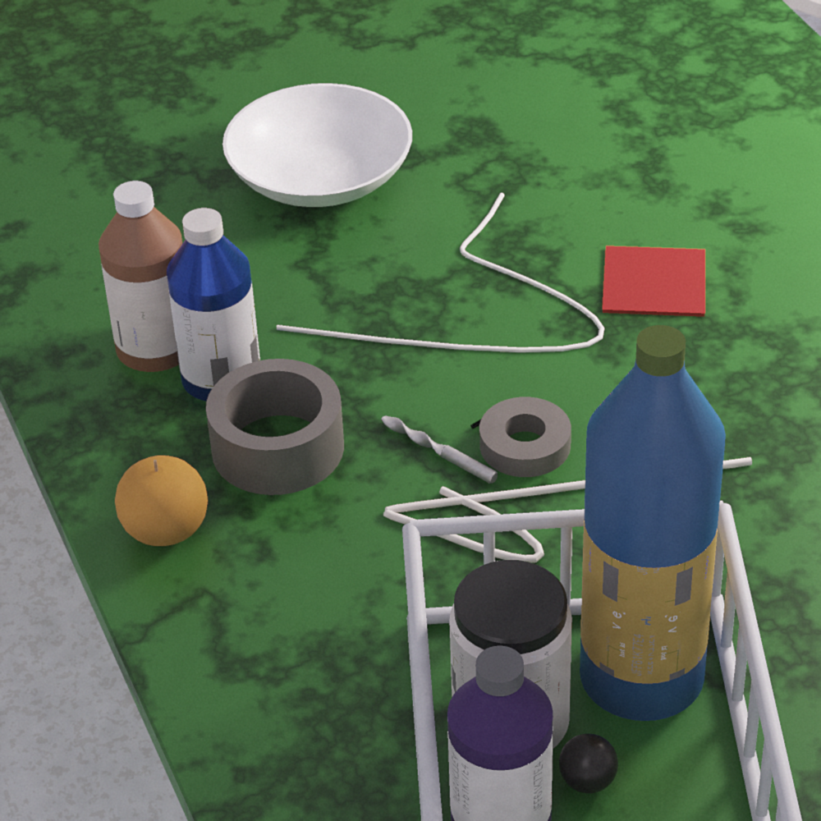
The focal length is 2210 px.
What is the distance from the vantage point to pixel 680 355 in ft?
4.416

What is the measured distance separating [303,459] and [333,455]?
35 mm

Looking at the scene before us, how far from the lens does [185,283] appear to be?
1.712 m

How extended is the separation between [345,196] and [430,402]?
0.244m

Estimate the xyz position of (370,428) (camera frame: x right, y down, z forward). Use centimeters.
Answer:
(-3.2, 1.5, 175.7)

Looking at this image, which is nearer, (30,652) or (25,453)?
(25,453)

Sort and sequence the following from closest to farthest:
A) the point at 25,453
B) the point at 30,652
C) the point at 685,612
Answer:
the point at 685,612
the point at 25,453
the point at 30,652

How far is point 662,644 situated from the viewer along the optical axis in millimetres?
1477

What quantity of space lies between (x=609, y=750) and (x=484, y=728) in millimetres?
130

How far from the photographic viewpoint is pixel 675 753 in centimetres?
150.9

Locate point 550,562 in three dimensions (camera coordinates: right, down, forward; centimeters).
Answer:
(10.4, 11.3, 164.3)

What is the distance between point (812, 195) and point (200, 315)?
1.914 ft

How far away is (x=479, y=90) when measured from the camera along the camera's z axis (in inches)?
82.51

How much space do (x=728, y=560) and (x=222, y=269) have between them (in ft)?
1.539

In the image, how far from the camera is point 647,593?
144.2 cm

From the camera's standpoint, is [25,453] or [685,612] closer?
[685,612]

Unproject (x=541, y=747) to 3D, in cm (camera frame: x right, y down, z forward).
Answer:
(8.2, 21.2, 139.0)

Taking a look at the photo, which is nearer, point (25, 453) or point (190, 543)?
point (190, 543)

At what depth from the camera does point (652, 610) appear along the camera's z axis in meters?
1.453

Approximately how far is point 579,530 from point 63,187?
63.0 centimetres

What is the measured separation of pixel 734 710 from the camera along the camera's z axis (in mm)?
1519

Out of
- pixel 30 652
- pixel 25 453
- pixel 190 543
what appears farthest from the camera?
pixel 30 652

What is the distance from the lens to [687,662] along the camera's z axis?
1.501m
